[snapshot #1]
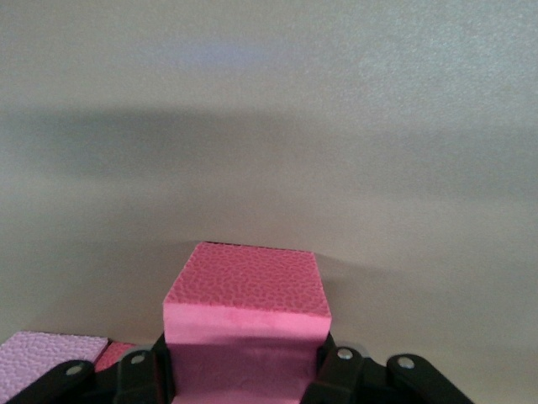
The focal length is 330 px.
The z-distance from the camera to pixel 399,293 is 0.172 meters.
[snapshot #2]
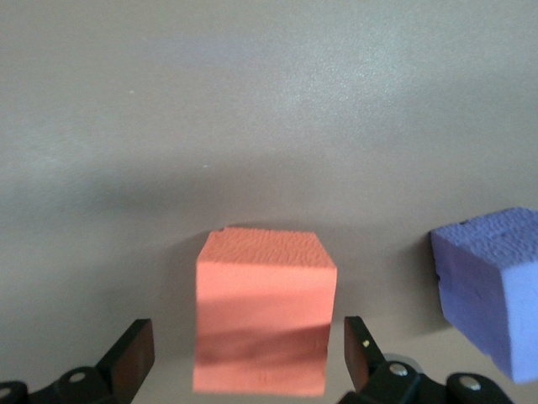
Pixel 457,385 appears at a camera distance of 0.095 meters.
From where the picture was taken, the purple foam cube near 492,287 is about 0.153 meters away.
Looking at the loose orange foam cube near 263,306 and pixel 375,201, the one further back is pixel 375,201.
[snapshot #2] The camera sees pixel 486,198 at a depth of 0.195 meters.
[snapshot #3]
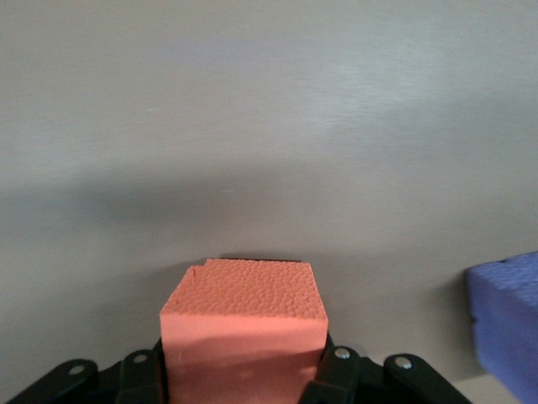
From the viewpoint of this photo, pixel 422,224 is 0.176 meters away.
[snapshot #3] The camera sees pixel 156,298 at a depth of 0.179 meters.
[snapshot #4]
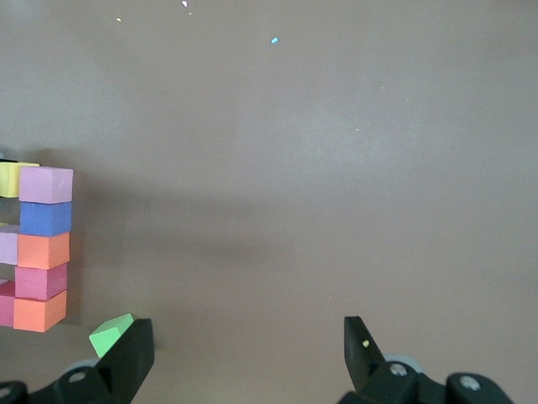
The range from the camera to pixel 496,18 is 0.565 meters.
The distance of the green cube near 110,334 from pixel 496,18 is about 0.898 meters.
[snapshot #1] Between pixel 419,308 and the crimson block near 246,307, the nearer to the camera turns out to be the crimson block near 246,307.
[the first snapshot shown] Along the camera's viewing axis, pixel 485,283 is 0.166 meters out.
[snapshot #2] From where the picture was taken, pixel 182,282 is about 0.196 meters away.
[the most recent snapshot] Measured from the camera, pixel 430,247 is 0.620 meters away.
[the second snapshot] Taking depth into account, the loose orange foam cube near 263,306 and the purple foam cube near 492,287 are 0.110 meters apart.
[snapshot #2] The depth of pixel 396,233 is 0.197 meters.
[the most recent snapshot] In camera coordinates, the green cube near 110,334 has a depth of 0.602 meters.
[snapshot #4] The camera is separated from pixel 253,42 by 0.588 meters.
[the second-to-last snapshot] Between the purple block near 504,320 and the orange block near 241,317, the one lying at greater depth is the purple block.
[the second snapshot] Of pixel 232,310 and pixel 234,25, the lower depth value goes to pixel 232,310.
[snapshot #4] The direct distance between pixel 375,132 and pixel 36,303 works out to 0.702 meters.
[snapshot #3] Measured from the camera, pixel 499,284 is 0.164 meters away.
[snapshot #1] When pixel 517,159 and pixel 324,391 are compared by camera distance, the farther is pixel 517,159.
